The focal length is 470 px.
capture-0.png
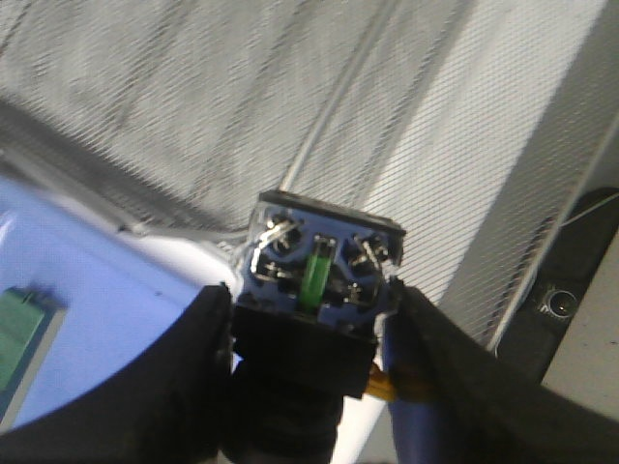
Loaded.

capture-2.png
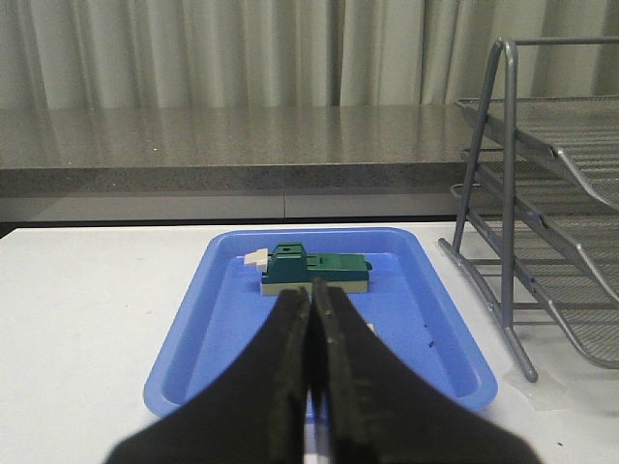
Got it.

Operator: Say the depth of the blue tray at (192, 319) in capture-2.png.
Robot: 44.4 cm
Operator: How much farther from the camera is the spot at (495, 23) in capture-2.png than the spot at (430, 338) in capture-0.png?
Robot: 115.1 cm
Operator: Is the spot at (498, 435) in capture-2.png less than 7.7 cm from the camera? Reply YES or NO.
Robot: YES
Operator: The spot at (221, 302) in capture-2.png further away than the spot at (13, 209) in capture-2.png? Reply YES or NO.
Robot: NO
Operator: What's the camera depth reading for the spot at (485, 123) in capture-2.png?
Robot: 49.8 cm
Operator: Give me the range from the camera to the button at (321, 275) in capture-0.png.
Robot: 10.6 cm
